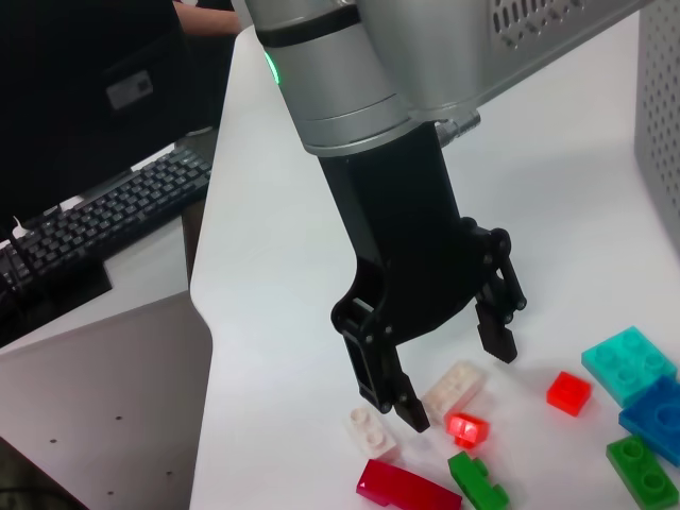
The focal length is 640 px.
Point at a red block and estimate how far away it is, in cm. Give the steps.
Location: (468, 429)
Opposite edges: (445, 423), (485, 439)
Size in the image = sqrt((485 - 445)^2 + (439 - 423)^2) = 43 px
Actual size: about 2.1 cm
Distance from the camera = focal length * actual size / size in the image = 640 * 2.1 / 43 = 31.3 cm
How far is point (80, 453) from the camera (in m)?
0.909
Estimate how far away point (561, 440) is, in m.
0.306
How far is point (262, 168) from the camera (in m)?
0.529
